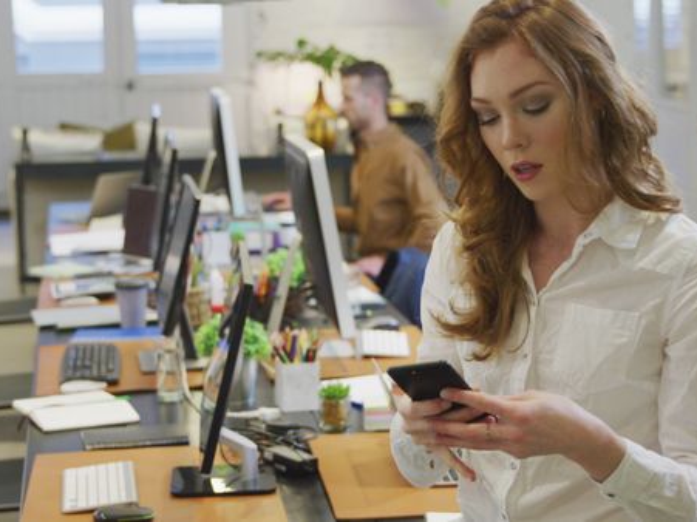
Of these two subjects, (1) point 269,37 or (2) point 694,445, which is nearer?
(2) point 694,445

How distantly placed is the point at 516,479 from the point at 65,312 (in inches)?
112

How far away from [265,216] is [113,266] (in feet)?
3.80

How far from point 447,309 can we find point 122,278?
10.0ft

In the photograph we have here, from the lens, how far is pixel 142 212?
5.57m

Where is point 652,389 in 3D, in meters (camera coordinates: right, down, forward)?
(0.41, 0.17, 1.97)

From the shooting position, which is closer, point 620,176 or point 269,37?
point 620,176

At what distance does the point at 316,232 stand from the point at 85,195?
16.3 feet

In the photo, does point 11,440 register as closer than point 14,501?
No

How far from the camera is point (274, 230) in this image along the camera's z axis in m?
6.11

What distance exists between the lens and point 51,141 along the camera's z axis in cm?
872

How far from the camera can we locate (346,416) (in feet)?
10.9

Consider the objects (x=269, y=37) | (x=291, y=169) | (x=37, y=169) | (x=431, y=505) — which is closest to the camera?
(x=431, y=505)

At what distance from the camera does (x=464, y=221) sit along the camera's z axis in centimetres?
227

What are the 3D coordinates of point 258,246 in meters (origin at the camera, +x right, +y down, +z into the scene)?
(-0.37, -0.06, 5.99)

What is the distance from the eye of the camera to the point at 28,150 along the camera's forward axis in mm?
8361

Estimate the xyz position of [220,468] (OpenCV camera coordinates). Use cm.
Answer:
(-26, 42, 297)

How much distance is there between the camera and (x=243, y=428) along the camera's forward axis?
3268mm

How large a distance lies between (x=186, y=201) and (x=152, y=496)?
118 cm

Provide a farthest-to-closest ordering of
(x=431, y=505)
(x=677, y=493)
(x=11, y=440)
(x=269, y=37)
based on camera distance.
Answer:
1. (x=269, y=37)
2. (x=11, y=440)
3. (x=431, y=505)
4. (x=677, y=493)

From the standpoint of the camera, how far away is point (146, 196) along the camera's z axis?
548 cm

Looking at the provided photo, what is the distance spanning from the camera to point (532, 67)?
202 centimetres

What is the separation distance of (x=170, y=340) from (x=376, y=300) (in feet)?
4.37
